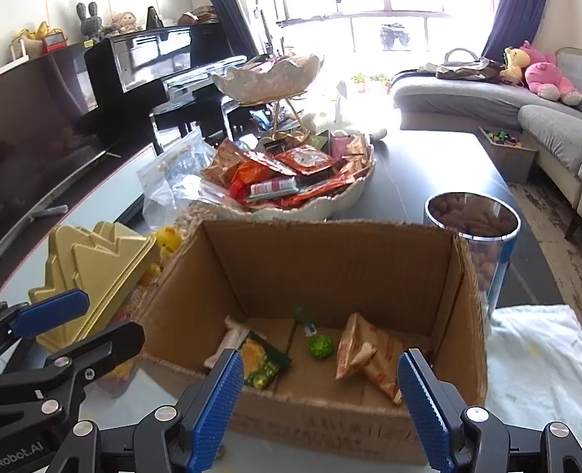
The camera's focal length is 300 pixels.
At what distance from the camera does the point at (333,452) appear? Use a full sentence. In this image, the depth of the point at (333,452) is roughly 207 mm.
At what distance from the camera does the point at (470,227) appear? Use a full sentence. In this image, the depth of the point at (470,227) is roughly 277 mm.
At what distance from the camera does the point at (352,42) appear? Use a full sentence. In this image, the depth of the point at (352,42) is roughly 3382 mm.
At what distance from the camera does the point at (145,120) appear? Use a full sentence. In this image, the depth of the point at (145,120) is roughly 1449 mm.
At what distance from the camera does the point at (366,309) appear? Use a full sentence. In this image, the depth of the point at (366,309) is roughly 289 mm.
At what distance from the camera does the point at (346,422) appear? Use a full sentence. In this image, the depth of the point at (346,422) is roughly 131 mm.
